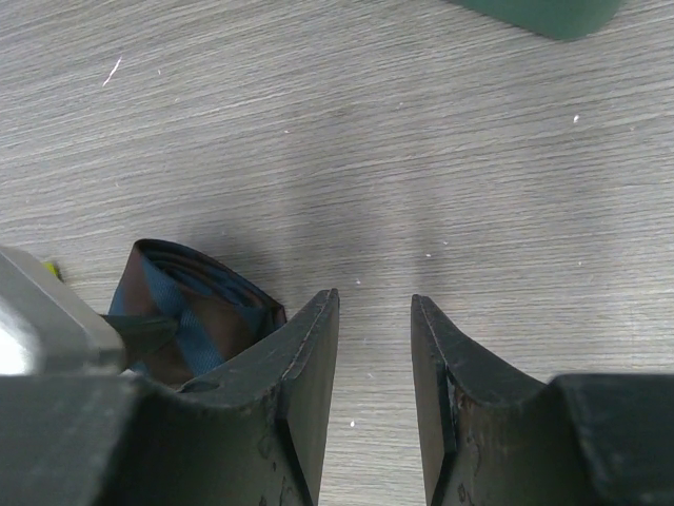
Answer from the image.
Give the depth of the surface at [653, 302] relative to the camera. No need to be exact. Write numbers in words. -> two hundred nine millimetres
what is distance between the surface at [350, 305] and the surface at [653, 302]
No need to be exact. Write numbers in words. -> one hundred sixty-one millimetres
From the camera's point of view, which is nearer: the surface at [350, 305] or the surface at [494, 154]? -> the surface at [494, 154]
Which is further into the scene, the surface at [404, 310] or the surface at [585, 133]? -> the surface at [404, 310]
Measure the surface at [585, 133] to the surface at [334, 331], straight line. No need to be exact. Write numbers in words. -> one hundred sixty-nine millimetres
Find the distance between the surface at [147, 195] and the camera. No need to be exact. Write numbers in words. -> three hundred thirty-one millimetres
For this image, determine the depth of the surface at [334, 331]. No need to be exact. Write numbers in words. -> one hundred forty-four millimetres
